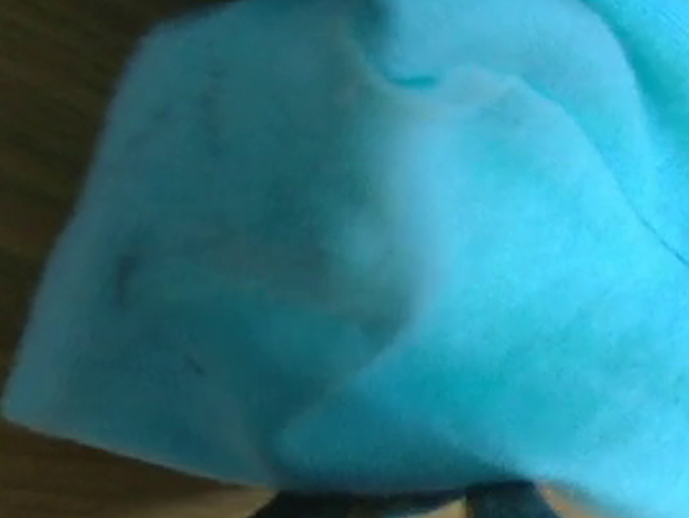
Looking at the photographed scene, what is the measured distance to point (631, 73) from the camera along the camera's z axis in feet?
0.389

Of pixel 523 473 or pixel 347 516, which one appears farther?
pixel 523 473

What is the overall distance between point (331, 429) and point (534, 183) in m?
0.037

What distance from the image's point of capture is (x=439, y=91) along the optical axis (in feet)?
0.342

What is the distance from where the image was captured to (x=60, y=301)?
0.364 ft

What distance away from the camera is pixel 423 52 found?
0.329 feet

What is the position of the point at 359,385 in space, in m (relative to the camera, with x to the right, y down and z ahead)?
(0.002, 0.015, 0.116)

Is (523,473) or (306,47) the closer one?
(306,47)

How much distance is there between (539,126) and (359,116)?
2.3 centimetres

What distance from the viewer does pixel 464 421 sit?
123mm

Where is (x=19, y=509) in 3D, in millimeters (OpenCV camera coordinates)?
(-40, 31, 127)

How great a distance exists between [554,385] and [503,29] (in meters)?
0.048

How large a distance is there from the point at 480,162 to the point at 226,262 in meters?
0.029

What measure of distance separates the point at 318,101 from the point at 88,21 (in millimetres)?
22

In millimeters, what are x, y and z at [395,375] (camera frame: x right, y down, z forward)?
(6, 14, 116)

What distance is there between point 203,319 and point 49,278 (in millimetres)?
16

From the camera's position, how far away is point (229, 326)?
0.113 meters

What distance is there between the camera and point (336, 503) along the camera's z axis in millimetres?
112

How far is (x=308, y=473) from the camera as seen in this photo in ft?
0.395

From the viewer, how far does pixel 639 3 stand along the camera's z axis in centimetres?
11.4
